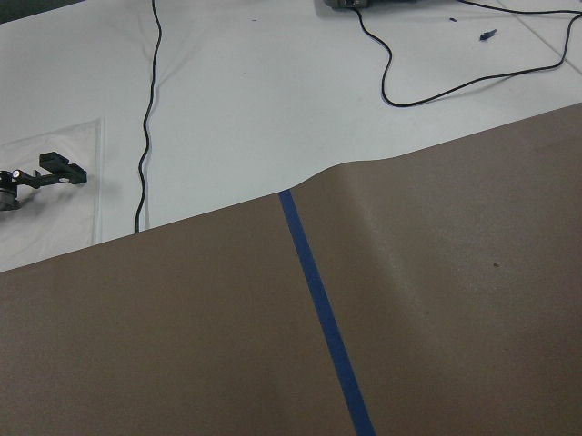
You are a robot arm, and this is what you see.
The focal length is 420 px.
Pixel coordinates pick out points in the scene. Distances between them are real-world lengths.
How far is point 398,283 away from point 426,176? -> 9.9 cm
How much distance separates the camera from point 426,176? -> 33.9 cm
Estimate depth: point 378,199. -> 33.2 cm
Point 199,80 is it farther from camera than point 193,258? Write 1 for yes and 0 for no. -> 1
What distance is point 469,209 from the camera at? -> 31.7 cm
